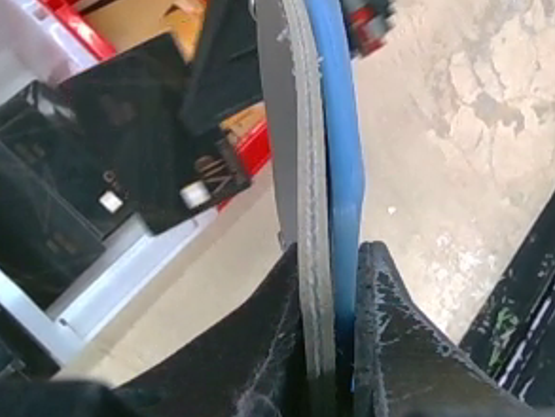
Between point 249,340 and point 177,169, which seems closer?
point 249,340

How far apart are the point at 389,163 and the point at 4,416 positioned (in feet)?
1.688

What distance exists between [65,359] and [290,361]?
36.0 centimetres

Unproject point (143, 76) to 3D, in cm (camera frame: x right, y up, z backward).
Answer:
(-5.8, 5.8, -32.8)

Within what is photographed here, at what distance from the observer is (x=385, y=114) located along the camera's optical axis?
0.547 metres

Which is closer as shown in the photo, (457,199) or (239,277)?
(239,277)

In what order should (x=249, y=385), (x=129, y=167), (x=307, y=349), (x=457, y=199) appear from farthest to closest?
(x=457, y=199), (x=129, y=167), (x=307, y=349), (x=249, y=385)

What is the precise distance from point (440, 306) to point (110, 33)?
293 millimetres

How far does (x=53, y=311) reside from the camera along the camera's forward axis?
1.415ft

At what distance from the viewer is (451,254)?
0.537 m

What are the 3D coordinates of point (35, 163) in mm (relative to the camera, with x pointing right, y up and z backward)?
(-141, 27, -456)

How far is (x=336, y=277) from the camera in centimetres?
10.9

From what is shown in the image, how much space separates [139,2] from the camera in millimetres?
504

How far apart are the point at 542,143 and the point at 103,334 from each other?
1.185ft

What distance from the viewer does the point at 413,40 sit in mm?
567

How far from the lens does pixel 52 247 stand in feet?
1.479

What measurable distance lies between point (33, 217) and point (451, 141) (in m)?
0.299

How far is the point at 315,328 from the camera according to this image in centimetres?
10.4

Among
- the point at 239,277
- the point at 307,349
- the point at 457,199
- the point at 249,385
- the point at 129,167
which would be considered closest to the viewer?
the point at 249,385

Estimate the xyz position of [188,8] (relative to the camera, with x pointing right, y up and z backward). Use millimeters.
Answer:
(-61, 138, -510)

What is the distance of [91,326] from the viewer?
431 millimetres

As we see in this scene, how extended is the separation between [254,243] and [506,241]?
19.6 cm

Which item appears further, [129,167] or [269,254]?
[269,254]
